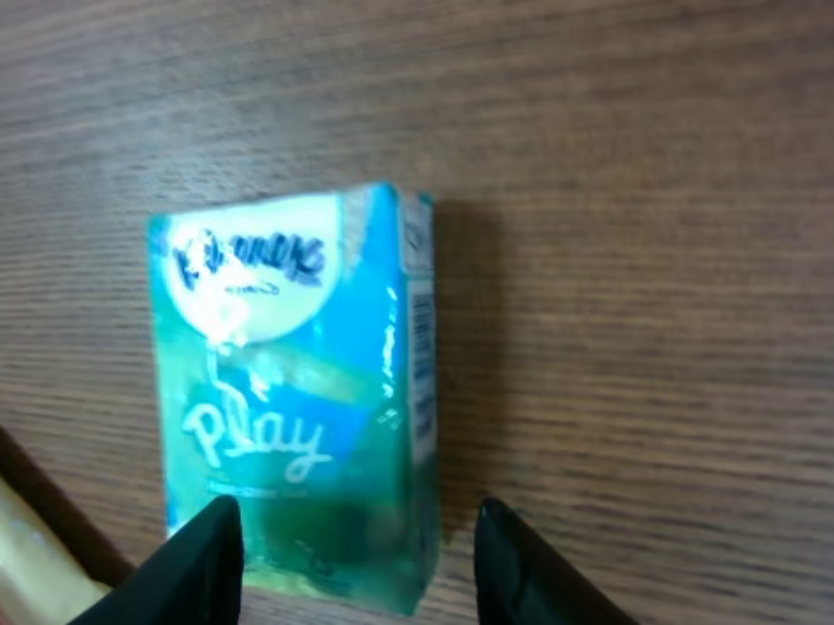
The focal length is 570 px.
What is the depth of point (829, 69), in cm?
9.1
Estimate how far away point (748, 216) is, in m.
0.096
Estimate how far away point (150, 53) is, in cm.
14.0
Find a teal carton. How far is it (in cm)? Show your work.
Position in the image: (295, 274)
Edges: (288, 196), (302, 593)
Span in the image = √((302 - 288)² + (593 - 196)²) = 397 px
Actual span ≈ 6.4 cm
Distance from the camera = focal length · actual span / span in the image = 570 · 6.4 / 397 = 9.2 cm
